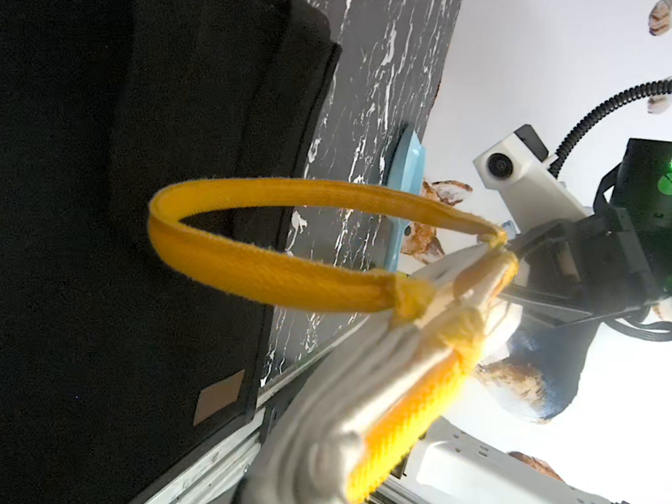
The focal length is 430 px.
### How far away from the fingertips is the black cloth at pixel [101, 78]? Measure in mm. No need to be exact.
154mm

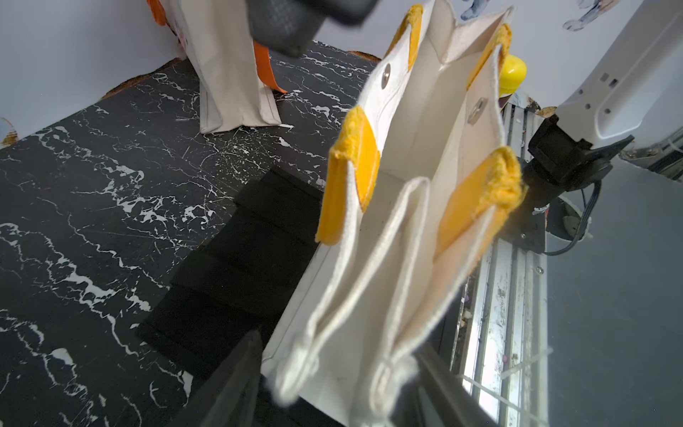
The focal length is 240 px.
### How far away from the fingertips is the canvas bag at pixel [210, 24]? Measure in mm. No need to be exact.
424mm

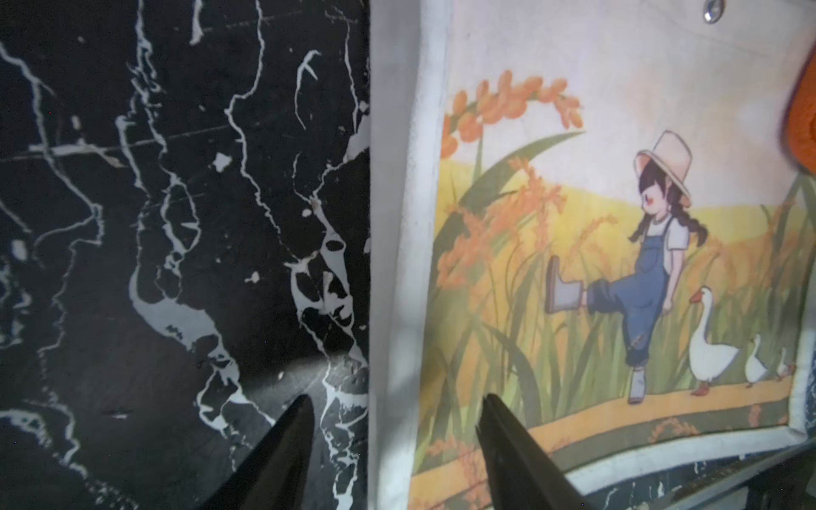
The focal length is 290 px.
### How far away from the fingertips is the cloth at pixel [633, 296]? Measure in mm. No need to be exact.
134mm

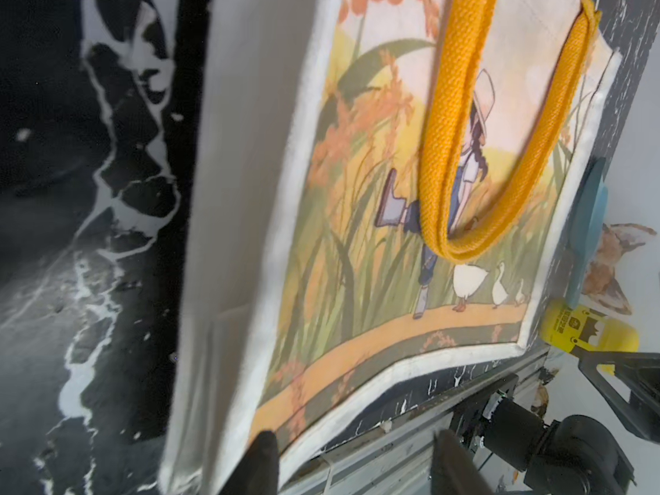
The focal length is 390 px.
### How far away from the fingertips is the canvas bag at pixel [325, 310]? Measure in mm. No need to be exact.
76mm

